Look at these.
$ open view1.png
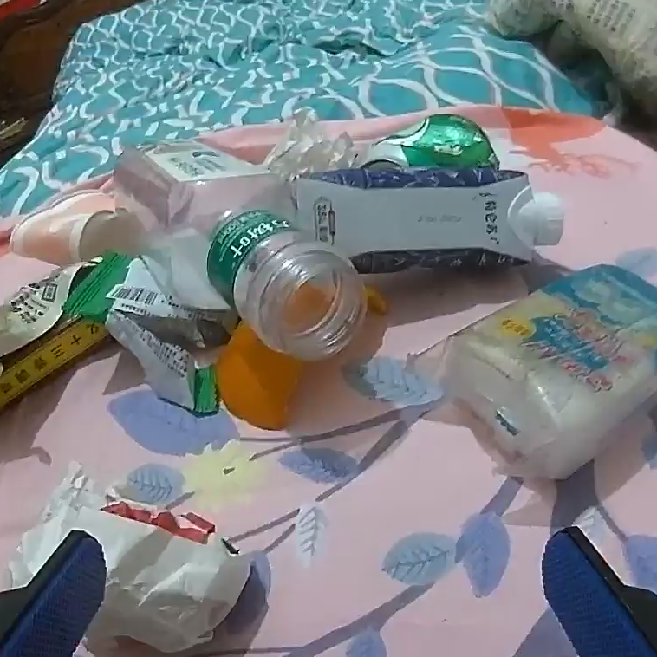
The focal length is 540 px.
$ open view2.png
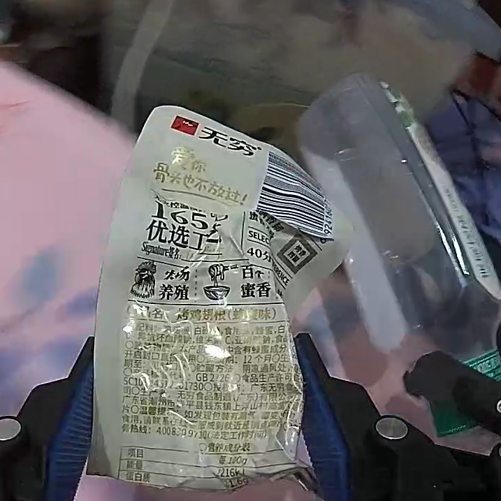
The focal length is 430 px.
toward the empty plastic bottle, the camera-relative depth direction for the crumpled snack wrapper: farther
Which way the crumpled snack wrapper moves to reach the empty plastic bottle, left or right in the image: right.
